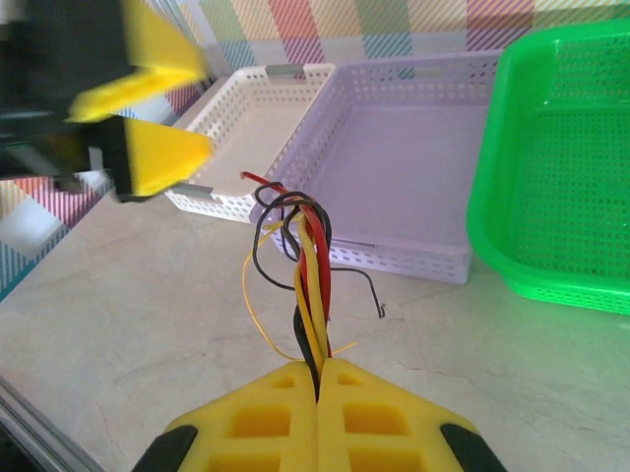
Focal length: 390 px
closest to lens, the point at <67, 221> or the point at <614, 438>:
The point at <614, 438>
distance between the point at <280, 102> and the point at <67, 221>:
47.5 cm
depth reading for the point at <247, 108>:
74.3 cm
